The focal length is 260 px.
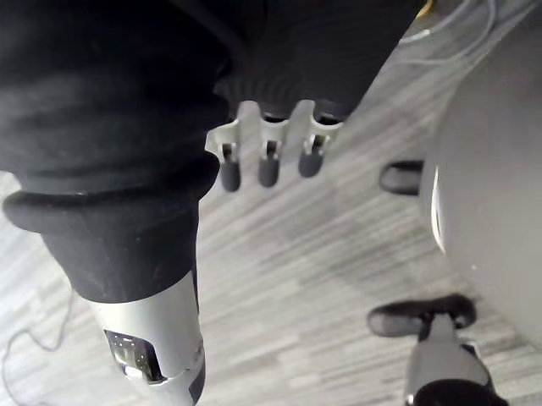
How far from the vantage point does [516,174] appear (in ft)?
0.510

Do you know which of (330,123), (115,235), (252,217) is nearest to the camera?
(115,235)

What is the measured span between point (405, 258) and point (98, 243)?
0.579m

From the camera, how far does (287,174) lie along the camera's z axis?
0.604 meters

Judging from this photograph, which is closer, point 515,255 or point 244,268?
point 515,255

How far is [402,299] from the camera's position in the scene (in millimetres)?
526

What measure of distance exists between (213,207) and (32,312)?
1025mm

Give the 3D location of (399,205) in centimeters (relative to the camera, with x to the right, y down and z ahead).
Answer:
(27.6, -1.6, 52.0)

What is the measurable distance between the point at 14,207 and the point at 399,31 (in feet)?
0.334

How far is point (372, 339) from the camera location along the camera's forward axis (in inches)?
21.66

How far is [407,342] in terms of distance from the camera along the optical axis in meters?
0.524

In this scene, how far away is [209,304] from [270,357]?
21.0cm

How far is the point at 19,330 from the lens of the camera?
113.0 centimetres

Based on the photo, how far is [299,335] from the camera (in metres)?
0.611

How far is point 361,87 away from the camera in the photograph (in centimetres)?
10.6

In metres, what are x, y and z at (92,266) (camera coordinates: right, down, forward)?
(-0.032, 0.010, 0.049)

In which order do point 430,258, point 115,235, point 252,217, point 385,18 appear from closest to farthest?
1. point 115,235
2. point 385,18
3. point 430,258
4. point 252,217

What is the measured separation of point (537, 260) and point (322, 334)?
0.507m

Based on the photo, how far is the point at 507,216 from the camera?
163 mm

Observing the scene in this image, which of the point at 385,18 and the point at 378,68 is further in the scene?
the point at 378,68

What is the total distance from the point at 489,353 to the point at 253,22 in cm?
67.8

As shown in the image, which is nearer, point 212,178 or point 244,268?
point 212,178

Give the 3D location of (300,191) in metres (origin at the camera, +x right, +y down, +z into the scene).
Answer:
(0.086, -0.049, 0.594)
